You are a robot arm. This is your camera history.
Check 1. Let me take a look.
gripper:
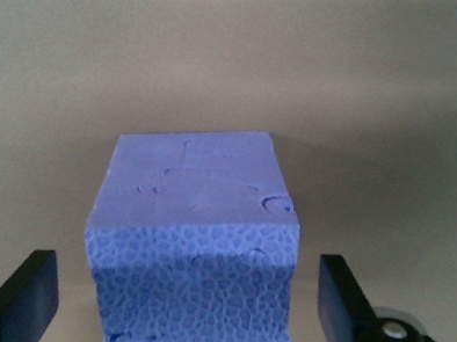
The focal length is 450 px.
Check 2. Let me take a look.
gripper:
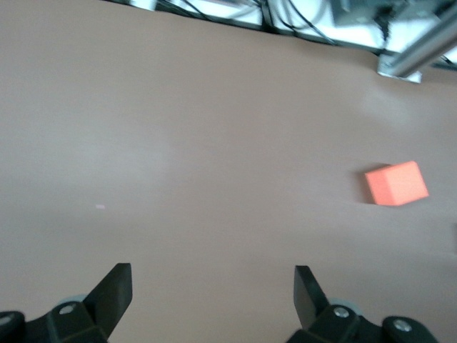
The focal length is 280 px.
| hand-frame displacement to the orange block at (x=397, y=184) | Right 29.6 centimeters, then up 1.8 centimeters, then forward 31.0 centimeters. |
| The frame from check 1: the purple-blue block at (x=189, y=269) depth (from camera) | 12.0 centimeters. |
